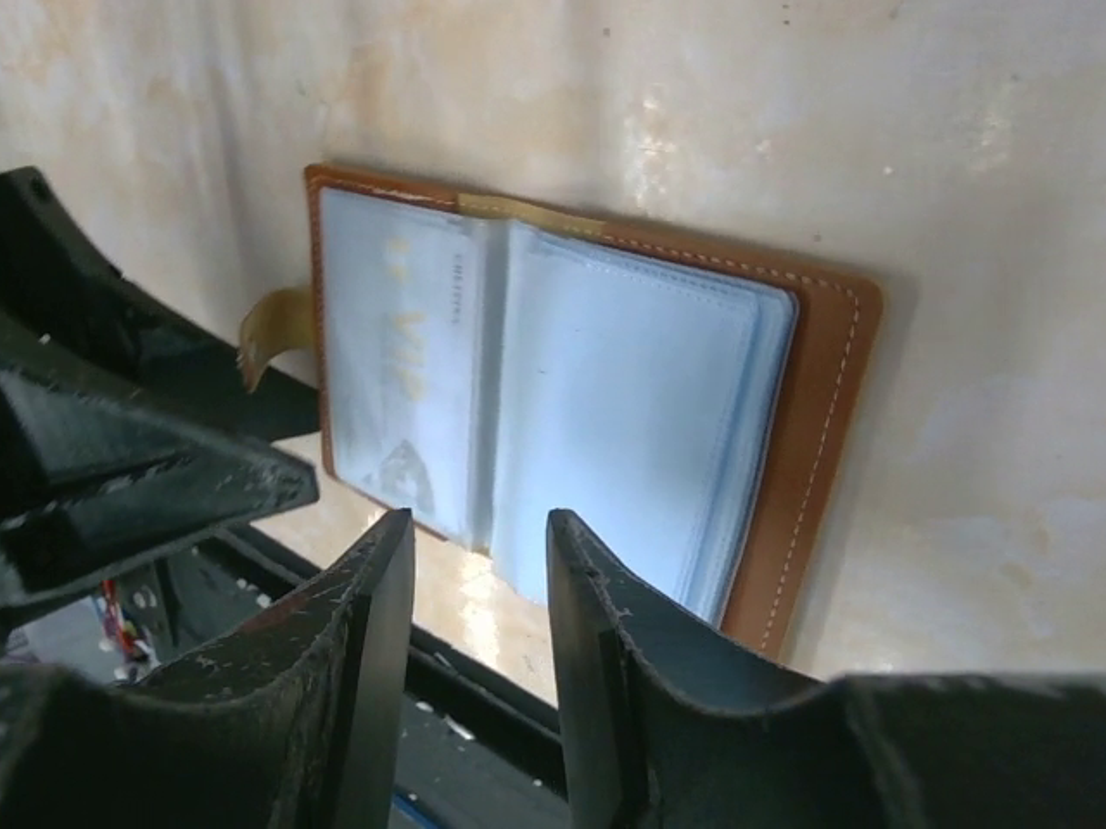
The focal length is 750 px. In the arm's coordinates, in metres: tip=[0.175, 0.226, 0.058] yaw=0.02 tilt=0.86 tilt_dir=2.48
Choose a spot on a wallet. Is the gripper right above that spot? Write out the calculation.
Wallet: at (598, 367)
Going straight down, the gripper lands at: (595, 461)
Error right in the image ≈ -0.001 m
Error up in the image ≈ 0.023 m
Image right, in the arm's axes = (cos(yaw), sin(yaw)) = (cos(0.02), sin(0.02)) = (1.000, 0.020)
Image up, in the arm's axes = (-sin(yaw), cos(yaw)) = (-0.020, 1.000)
Move = error right × image right + error up × image up = -0.001 × (1.000, 0.020) + 0.023 × (-0.020, 1.000) = (-0.001, 0.023) m
Target = tip + move = (0.175, 0.226) + (-0.001, 0.023) = (0.174, 0.249) m
Distance to move = √((-0.001)² + 0.023²) = 0.023 m
Lined up (within 0.02 m)? 0.023 ≥ 0.02, so no
